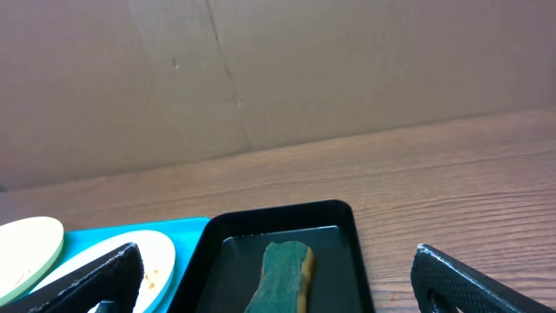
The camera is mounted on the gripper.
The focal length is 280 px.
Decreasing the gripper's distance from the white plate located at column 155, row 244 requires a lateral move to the left.
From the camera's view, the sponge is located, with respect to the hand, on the right.
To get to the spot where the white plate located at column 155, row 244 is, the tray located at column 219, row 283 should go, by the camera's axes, 10.0 cm to the left, 2.5 cm up and 6.1 cm forward.
